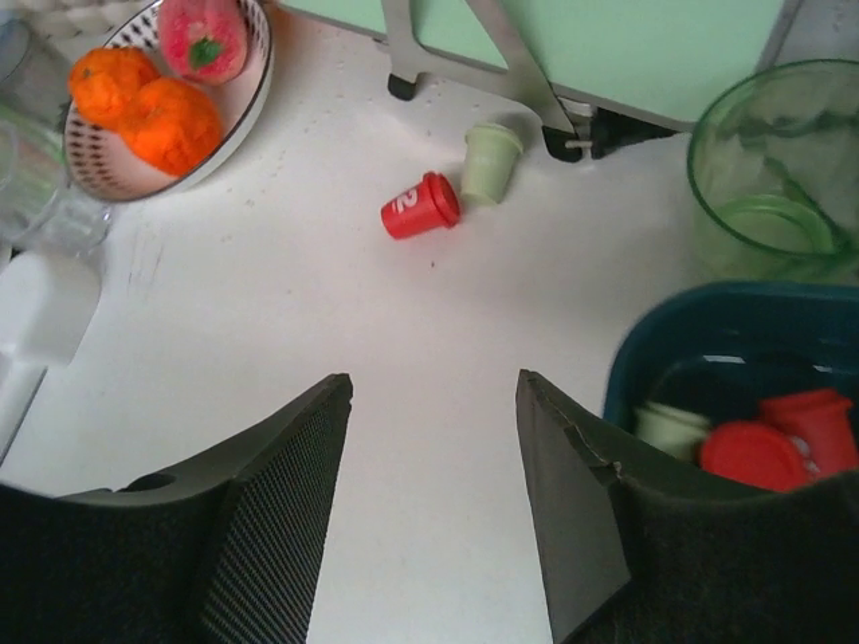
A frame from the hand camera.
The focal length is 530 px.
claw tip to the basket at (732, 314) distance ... 153 millimetres
